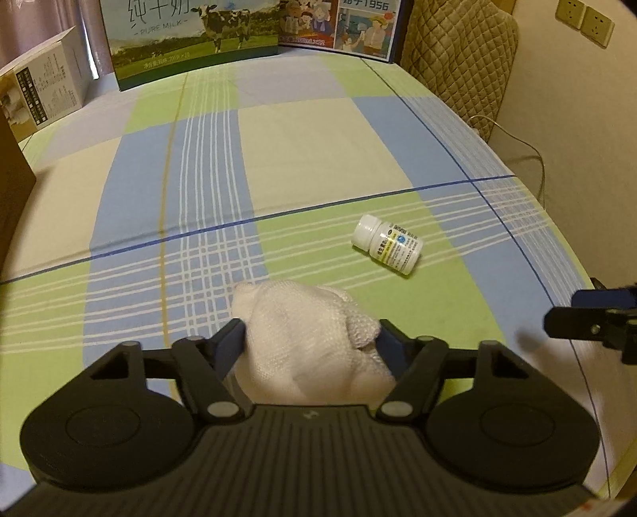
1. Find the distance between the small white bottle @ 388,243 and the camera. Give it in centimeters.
19.3 centimeters.
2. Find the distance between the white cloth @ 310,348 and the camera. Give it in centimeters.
11.9 centimeters.
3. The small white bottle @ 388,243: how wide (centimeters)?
Roughly 2.7 centimeters.
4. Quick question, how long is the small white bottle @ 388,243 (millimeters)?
I make the small white bottle @ 388,243 about 47 millimeters.
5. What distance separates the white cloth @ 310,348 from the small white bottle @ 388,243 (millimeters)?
Approximately 101 millimeters.
